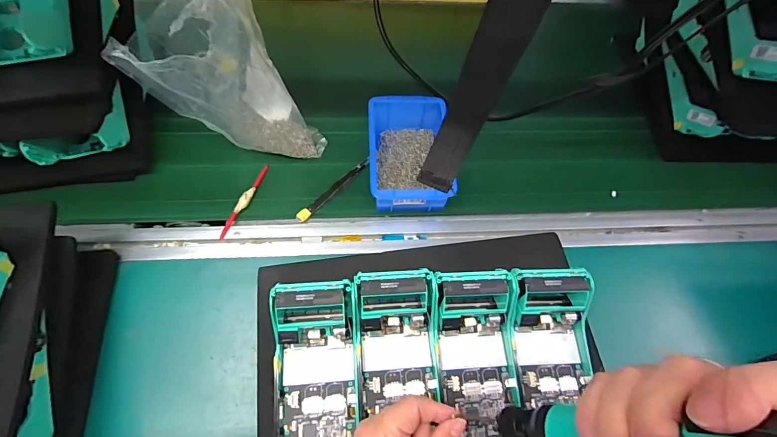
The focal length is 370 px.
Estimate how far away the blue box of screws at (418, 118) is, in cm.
47.2
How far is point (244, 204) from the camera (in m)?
0.45
